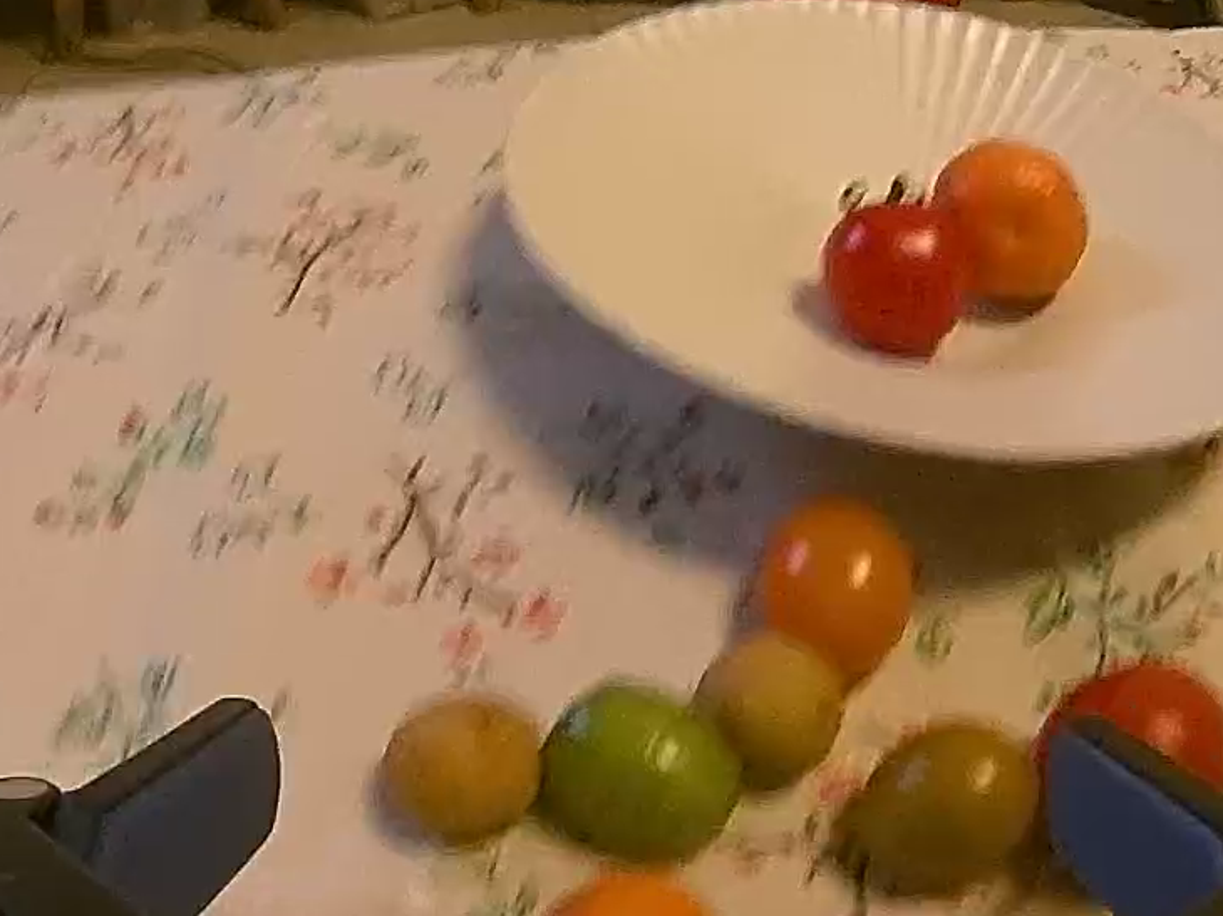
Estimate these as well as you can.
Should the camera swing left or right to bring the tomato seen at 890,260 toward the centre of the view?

right

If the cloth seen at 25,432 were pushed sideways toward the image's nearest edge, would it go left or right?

left

